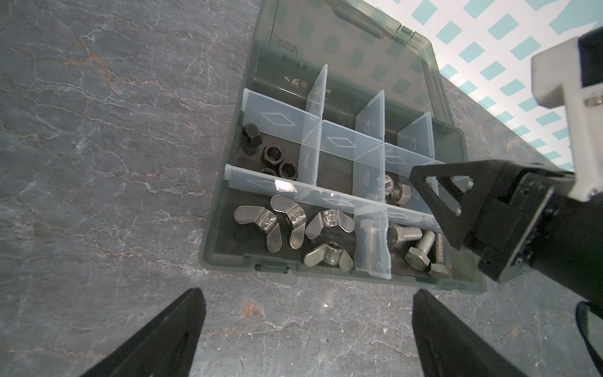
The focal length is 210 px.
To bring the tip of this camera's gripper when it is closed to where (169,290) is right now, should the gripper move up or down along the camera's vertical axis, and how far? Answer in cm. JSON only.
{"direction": "down", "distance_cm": 3.1}

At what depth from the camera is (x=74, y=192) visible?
165mm

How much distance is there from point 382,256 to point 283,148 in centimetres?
14.3

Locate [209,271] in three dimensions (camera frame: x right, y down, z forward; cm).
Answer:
(-8.4, 7.3, 18.5)

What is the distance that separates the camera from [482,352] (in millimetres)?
58

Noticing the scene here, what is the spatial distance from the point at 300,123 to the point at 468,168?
5.67 inches

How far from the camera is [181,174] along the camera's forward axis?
19.6 centimetres

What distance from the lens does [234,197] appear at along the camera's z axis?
0.203m

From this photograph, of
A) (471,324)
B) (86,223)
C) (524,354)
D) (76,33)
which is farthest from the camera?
(524,354)

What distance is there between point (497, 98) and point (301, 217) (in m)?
0.524

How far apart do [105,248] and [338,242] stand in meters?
0.202

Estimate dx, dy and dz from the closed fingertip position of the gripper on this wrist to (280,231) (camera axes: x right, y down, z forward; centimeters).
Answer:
(-2.4, -0.6, 11.0)

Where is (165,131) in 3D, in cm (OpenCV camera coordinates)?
(-13.4, -4.5, 20.1)

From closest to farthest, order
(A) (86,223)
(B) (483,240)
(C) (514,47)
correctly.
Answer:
(B) (483,240), (A) (86,223), (C) (514,47)

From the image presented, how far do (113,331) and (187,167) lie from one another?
12.7cm

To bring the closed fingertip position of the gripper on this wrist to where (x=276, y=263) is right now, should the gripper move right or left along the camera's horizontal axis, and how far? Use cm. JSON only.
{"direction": "left", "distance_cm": 2.2}

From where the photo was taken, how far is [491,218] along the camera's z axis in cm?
13.4

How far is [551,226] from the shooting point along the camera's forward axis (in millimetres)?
125

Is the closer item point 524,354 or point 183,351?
point 183,351

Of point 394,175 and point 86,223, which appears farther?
point 394,175

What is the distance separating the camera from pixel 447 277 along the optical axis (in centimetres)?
25.6

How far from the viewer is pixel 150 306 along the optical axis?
0.538 feet

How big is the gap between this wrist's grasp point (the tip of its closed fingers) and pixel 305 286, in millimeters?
127

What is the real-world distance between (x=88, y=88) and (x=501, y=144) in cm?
63.9

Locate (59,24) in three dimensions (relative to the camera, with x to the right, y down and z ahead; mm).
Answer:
(-224, -133, 191)

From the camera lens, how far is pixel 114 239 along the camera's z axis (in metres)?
0.166

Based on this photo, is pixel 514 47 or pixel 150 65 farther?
pixel 514 47
